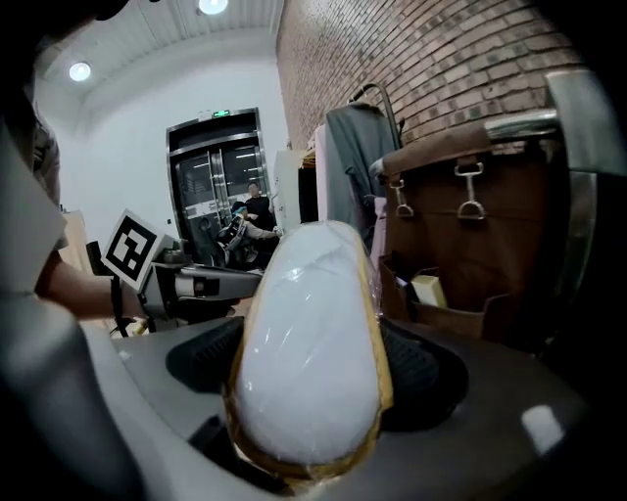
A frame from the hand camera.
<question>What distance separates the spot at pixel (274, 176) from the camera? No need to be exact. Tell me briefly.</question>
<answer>Looks like 8 ft.</answer>
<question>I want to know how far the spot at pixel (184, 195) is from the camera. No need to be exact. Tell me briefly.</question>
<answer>Roughly 8 ft.</answer>
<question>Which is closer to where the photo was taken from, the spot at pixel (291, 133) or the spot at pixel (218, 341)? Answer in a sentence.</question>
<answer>The spot at pixel (218, 341) is nearer the lens.</answer>
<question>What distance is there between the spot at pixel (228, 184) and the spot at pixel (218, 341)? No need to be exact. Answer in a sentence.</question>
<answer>That's roughly 11 ft.</answer>
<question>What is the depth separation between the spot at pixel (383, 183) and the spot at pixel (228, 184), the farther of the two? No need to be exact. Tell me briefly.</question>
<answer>Something like 8 ft.</answer>
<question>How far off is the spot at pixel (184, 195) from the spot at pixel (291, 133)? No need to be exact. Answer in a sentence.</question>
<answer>They're about 8 ft apart.</answer>
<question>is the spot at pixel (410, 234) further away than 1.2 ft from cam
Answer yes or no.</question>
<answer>No</answer>
